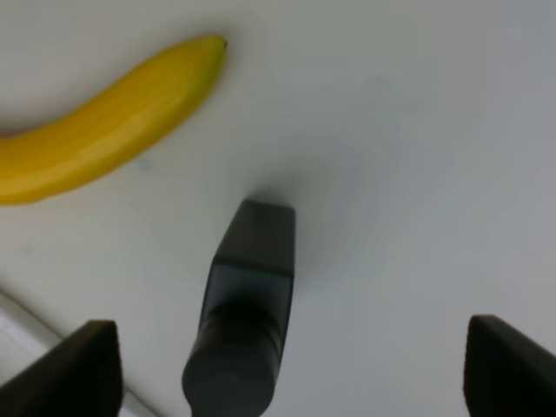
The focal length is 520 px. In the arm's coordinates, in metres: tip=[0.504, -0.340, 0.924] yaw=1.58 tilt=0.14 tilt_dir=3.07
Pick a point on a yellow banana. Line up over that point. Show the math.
Yellow banana: pixel (47, 161)
Spot straight below the gripper: (280, 184)
Offset right in the image ≈ -0.120 m
Offset up in the image ≈ 0.018 m
Image right, in the arm's axes = (cos(yaw), sin(yaw)) = (cos(1.58), sin(1.58)) = (-0.009, 1.000)
Image up, in the arm's axes = (-sin(yaw), cos(yaw)) = (-1.000, -0.009)
Move = offset right × image right + offset up × image up = -0.120 × (-0.009, 1.000) + 0.018 × (-1.000, -0.009) = (-0.017, -0.120) m
New position = tip + move = (0.504, -0.340) + (-0.017, -0.120) = (0.487, -0.460) m
Length of the move = √((-0.017)² + (-0.120)²) = 0.121 m
Lined up to begin with (within 0.02 m)? 0.121 ≥ 0.02, so no
